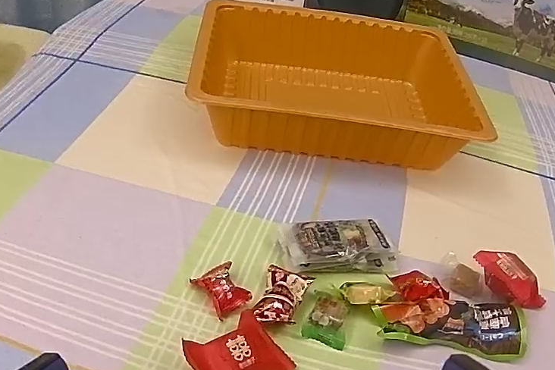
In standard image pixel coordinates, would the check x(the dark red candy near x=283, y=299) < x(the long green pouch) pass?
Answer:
yes
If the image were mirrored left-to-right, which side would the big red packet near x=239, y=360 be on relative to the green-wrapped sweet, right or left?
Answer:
right
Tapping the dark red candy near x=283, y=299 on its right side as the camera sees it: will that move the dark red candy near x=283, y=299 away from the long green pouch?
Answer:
yes
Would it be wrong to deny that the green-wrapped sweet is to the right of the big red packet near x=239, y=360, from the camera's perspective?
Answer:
yes
